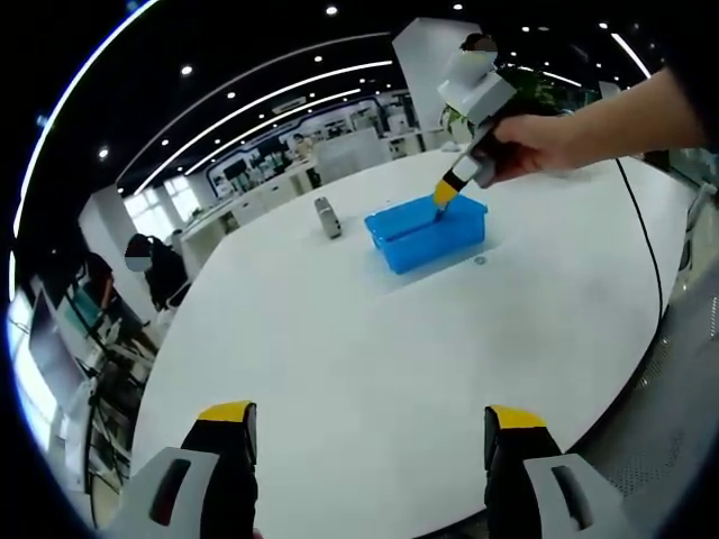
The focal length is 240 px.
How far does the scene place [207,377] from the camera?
284mm

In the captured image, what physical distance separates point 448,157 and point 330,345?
2.898 ft

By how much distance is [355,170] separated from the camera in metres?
1.527

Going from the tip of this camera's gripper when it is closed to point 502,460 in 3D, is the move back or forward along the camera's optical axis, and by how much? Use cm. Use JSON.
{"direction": "back", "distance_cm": 5.8}

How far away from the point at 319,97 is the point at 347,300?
5546mm

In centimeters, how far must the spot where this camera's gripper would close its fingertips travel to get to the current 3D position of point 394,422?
8.4

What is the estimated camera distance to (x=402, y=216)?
398 millimetres

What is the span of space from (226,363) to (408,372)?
0.886 feet

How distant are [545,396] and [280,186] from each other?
2.674 metres

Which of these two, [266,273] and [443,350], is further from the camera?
[266,273]

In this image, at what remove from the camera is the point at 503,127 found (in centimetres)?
16.3

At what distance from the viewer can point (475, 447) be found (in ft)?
0.457

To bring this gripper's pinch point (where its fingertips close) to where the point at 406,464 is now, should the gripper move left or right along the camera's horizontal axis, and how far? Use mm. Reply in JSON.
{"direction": "right", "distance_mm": 23}

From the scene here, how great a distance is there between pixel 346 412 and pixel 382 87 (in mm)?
5916

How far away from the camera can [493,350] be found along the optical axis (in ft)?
0.649

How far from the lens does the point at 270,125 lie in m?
3.928

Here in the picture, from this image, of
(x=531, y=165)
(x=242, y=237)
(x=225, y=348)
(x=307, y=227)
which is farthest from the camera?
(x=242, y=237)

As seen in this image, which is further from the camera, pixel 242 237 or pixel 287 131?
pixel 287 131

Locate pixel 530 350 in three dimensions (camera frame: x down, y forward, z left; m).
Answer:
(0.058, 0.182, -0.149)

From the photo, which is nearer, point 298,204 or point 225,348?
point 225,348

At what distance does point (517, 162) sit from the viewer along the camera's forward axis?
7.90 inches

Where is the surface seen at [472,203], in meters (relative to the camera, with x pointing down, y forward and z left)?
(-0.135, 0.335, -0.158)

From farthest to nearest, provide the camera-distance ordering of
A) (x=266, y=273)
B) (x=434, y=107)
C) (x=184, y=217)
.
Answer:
(x=184, y=217)
(x=434, y=107)
(x=266, y=273)

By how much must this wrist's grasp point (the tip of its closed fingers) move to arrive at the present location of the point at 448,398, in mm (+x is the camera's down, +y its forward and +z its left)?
(34, 65, -62)

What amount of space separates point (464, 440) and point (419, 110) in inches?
145.53

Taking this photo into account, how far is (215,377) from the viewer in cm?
27.9

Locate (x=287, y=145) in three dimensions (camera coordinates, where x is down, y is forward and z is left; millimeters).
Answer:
(-3100, 4189, 1840)
